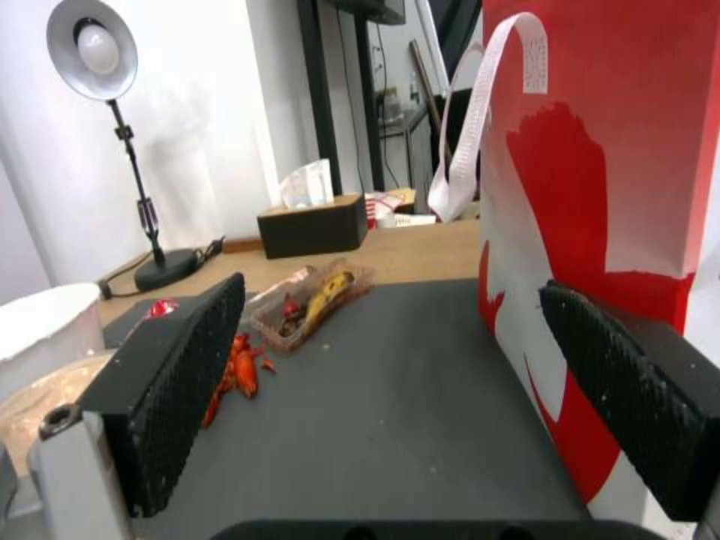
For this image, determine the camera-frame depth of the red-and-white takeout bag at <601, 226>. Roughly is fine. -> 19 centimeters
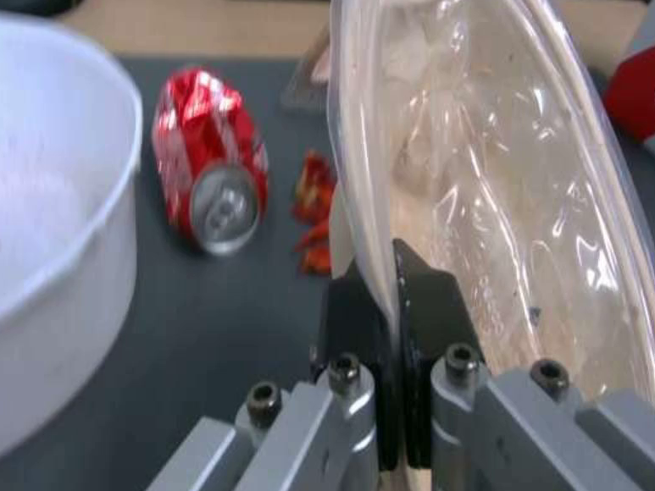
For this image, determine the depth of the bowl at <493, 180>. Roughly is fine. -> 19 centimeters
